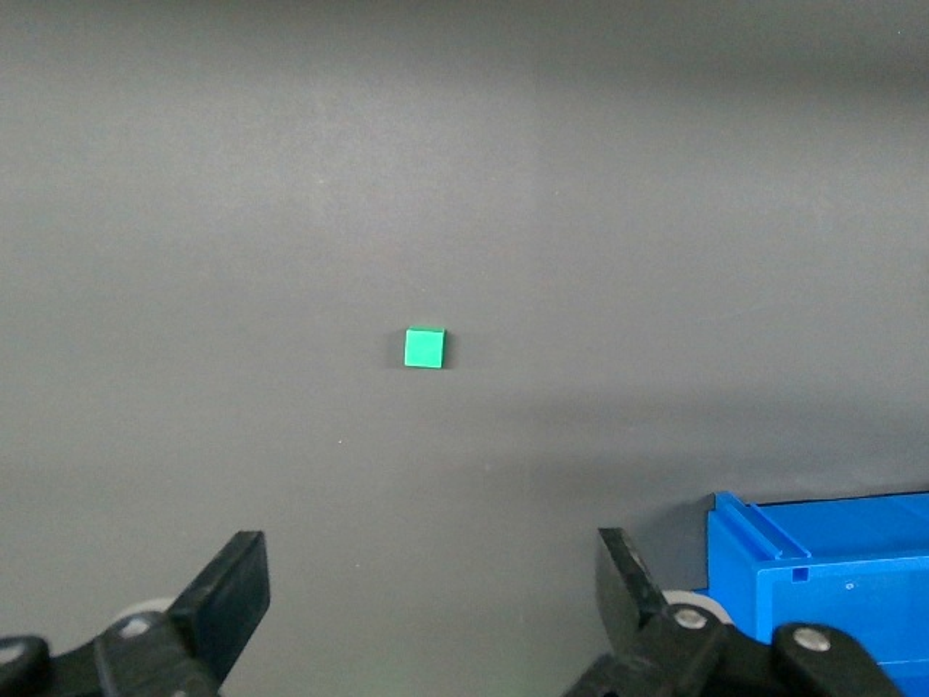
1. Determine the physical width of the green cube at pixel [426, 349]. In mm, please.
I'd put it at 42 millimetres.
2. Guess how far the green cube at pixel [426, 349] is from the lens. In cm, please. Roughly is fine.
It's about 58 centimetres away.
